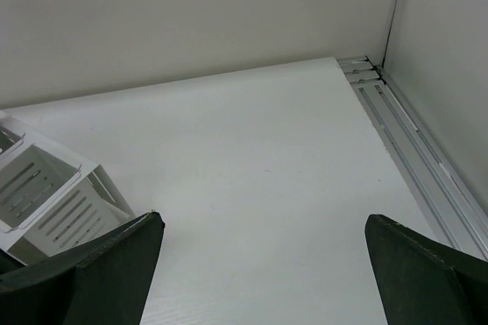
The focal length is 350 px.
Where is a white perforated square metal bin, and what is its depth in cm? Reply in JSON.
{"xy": [51, 200], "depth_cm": 31.1}
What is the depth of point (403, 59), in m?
0.61
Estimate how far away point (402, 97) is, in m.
0.61
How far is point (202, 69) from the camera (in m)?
0.62
